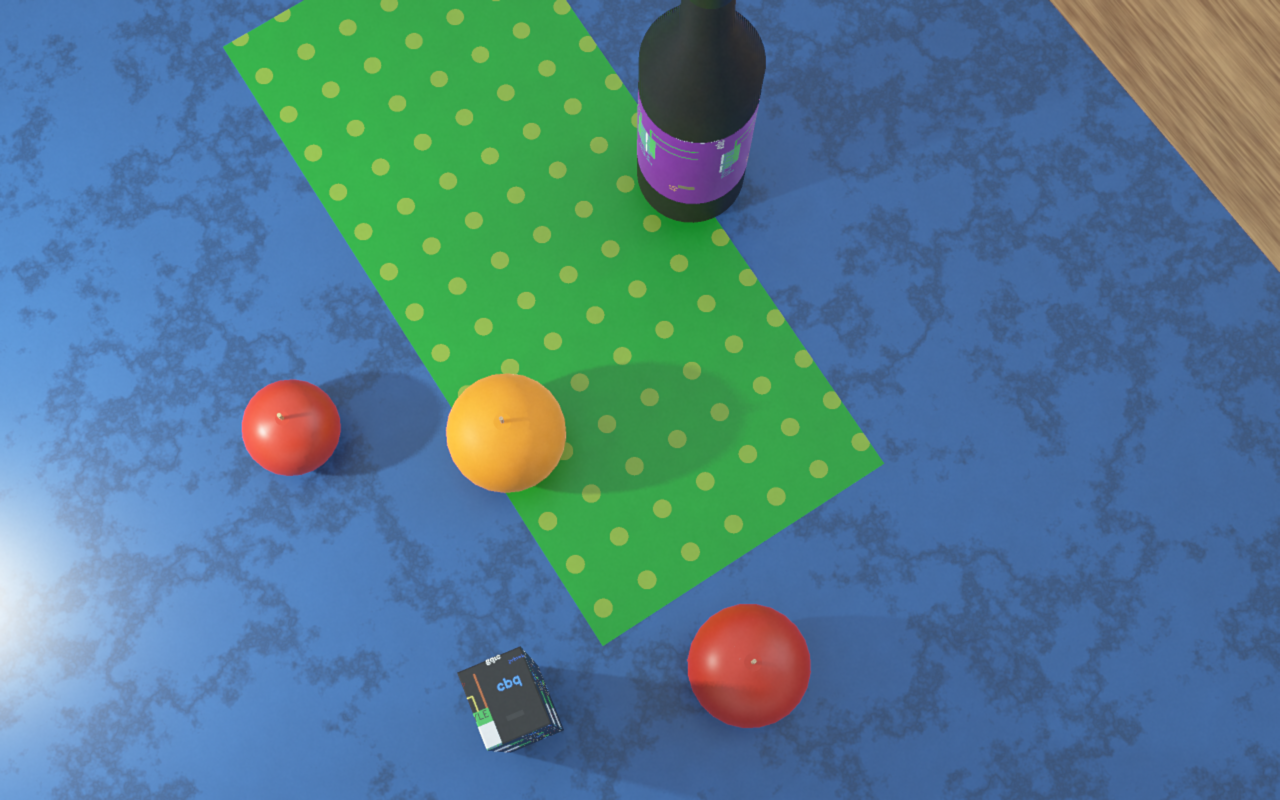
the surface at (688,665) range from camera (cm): 103.2
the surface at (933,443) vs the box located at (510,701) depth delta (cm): 22.1
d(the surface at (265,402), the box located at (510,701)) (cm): 29.0
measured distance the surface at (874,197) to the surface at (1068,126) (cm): 15.0
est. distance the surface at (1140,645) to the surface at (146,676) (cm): 65.7
